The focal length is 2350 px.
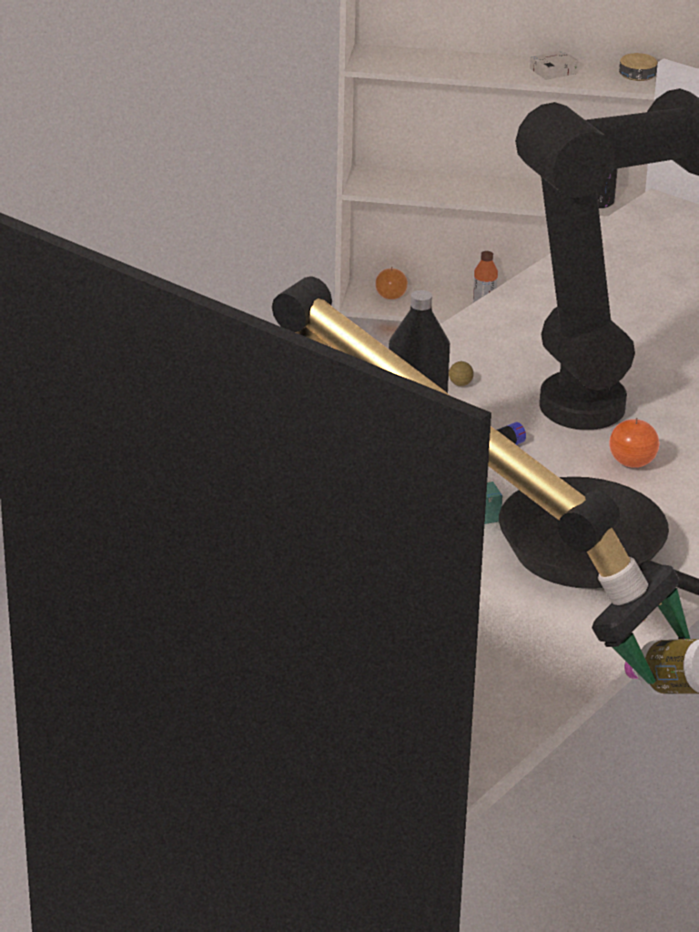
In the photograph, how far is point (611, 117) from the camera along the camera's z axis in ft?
11.40

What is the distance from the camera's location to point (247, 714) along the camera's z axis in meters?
2.99

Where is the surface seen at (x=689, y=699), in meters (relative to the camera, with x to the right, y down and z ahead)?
(0.640, 0.439, 4.414)

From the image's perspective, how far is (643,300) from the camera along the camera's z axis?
155.74 inches

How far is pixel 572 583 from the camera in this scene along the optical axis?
3247 mm

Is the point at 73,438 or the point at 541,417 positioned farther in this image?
the point at 541,417

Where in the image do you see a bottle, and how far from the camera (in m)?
(671,666), 2.920 m

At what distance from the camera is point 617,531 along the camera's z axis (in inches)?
132.54

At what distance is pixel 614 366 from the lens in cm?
356.6

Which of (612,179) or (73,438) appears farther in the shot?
(612,179)

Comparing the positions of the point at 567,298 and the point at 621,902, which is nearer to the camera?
the point at 567,298

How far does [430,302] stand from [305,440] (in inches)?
25.89

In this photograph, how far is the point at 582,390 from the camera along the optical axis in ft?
11.79

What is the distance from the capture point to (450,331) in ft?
12.64

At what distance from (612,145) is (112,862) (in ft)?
4.08

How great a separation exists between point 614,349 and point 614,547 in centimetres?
70.8

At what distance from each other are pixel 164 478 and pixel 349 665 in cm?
32.7

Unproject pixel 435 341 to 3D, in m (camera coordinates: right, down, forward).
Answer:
(0.122, -0.176, 3.320)
